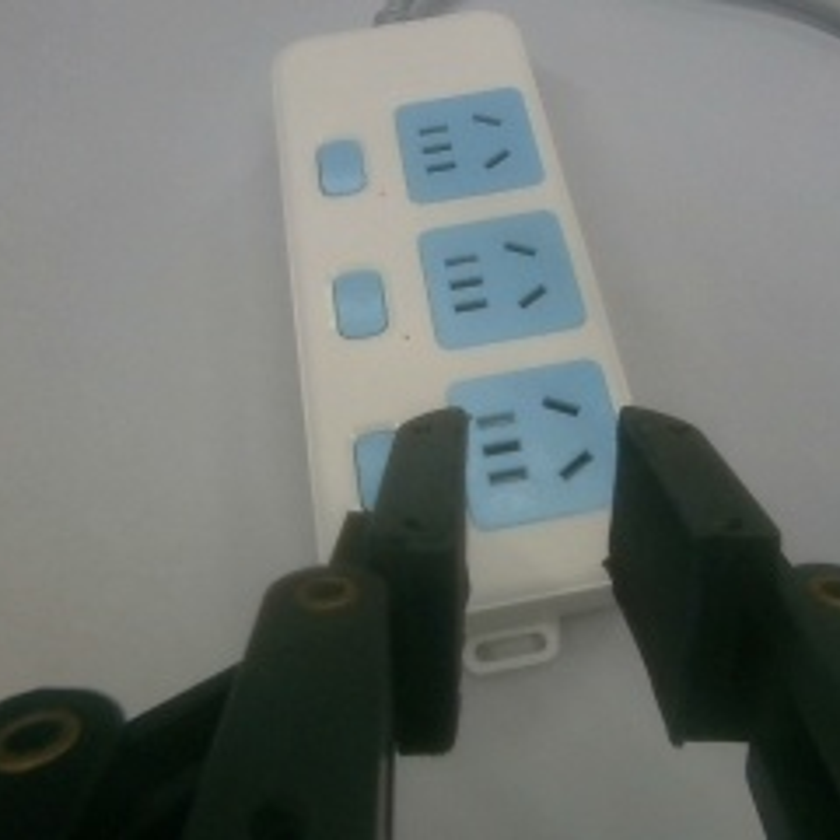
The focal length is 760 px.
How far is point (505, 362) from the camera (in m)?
0.169
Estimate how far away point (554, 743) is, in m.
0.165
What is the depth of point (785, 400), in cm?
19.7
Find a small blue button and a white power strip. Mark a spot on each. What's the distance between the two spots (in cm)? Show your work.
Small blue button: at (337, 155), depth ~ 19.6 cm
White power strip: at (442, 274), depth ~ 17.9 cm
Difference across the image ~ 4.4 cm
Depth difference = 19.6 - 17.9 = 1.7 cm
Total distance = sqrt(difference across the image**2 + depth difference**2) = sqrt(4.4**2 + 1.7**2) = 4.7 cm
